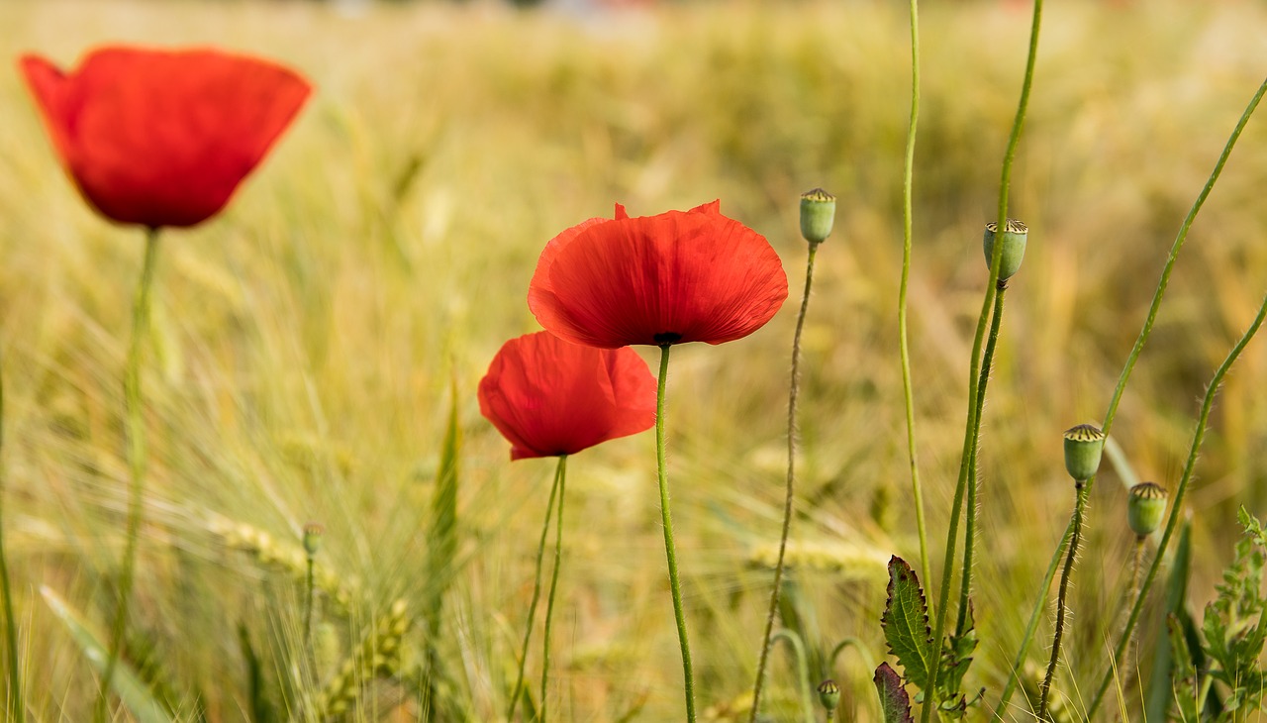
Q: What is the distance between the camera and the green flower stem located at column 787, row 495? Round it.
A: 45 cm
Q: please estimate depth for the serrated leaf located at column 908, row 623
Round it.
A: 43 cm
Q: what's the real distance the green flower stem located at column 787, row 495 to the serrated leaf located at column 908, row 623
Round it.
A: 5 cm
